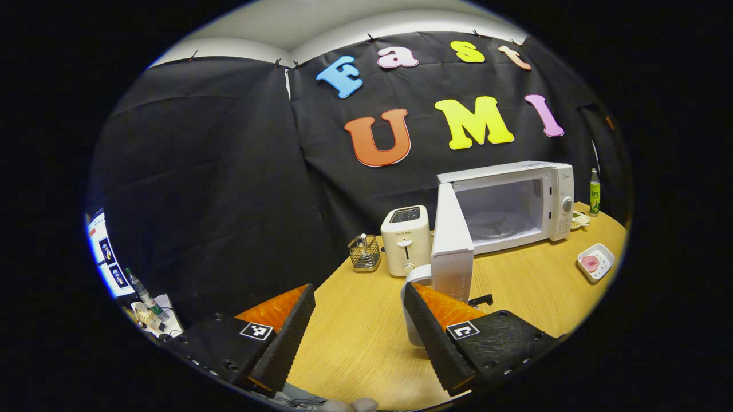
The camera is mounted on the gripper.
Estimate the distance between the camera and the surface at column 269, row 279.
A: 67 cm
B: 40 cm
A
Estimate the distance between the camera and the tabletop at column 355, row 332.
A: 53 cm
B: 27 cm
B
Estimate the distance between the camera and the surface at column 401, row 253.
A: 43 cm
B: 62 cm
A
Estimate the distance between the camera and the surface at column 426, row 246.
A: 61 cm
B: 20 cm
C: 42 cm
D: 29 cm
C
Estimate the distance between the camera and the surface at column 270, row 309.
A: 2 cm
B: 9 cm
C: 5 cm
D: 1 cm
B
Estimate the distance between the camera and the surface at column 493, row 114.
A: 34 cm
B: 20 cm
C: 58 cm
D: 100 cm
C
